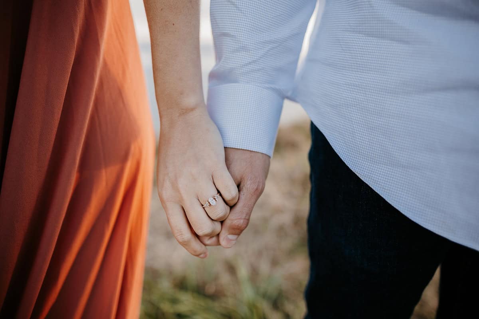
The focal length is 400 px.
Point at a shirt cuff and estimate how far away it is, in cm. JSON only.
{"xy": [246, 115], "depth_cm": 41.0}
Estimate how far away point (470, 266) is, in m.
0.430
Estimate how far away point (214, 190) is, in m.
0.370
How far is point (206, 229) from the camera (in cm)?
37.7
